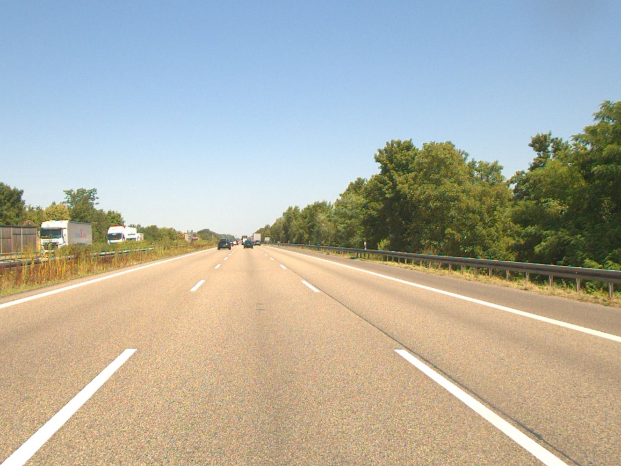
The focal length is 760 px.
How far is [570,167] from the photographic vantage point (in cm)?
3128

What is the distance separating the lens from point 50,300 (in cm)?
1876

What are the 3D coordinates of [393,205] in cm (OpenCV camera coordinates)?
(653, -205, 5979)

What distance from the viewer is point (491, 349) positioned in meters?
10.9

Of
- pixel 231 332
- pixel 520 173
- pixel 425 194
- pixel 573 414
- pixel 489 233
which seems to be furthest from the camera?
pixel 425 194

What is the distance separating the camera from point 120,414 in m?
6.53

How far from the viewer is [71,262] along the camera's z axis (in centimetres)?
3032

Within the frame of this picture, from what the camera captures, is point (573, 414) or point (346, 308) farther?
point (346, 308)

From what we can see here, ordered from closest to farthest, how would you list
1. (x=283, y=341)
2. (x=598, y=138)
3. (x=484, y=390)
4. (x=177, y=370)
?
(x=484, y=390), (x=177, y=370), (x=283, y=341), (x=598, y=138)

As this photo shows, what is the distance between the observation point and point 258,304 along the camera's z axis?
17.7 metres

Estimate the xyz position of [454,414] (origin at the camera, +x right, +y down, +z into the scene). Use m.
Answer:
(1.27, 1.53, 6.79)

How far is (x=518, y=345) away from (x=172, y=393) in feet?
19.3

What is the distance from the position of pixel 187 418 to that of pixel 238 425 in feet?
1.66

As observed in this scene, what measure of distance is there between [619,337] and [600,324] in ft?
6.49

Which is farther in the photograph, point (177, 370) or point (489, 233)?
point (489, 233)

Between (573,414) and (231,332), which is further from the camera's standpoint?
(231,332)

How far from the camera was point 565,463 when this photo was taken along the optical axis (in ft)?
17.5

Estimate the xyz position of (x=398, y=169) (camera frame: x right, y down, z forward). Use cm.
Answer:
(692, -476, 6012)

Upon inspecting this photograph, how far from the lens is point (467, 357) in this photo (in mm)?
10207

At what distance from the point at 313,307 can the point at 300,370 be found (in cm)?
822

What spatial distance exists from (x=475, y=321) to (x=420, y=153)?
3911 centimetres

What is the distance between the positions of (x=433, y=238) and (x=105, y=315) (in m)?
39.8

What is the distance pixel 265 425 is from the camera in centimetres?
630
